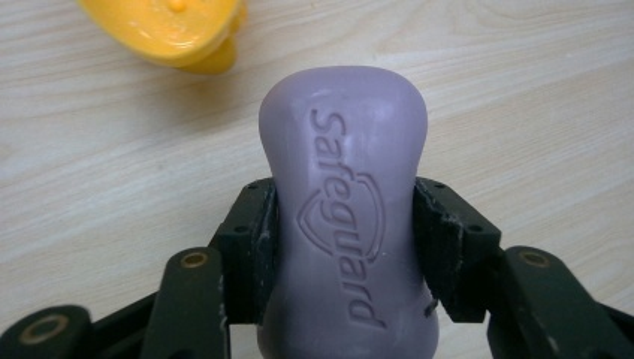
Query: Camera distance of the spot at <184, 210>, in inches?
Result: Approx. 6.6 in
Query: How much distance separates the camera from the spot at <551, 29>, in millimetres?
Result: Approx. 232 mm
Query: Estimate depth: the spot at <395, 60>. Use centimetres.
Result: Approx. 20.4 cm
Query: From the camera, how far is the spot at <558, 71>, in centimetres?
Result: Approx. 22.8 cm
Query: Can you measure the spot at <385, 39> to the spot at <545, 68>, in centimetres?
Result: Approx. 11.9 cm
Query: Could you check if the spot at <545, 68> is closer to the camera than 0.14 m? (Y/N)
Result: N
